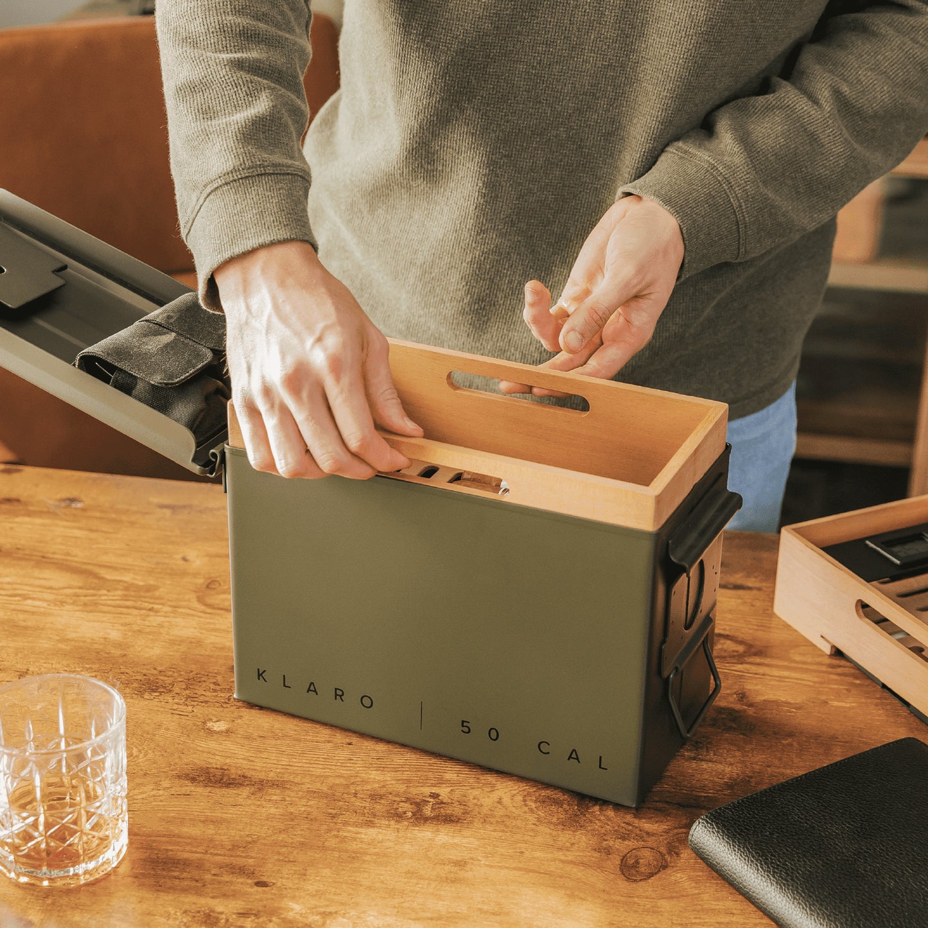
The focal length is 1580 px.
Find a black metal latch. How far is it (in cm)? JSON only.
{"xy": [692, 594], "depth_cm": 98.2}
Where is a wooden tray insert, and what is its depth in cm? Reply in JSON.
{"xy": [552, 440], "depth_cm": 104.5}
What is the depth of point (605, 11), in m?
1.152
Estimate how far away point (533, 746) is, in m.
0.975
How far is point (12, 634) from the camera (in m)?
1.100
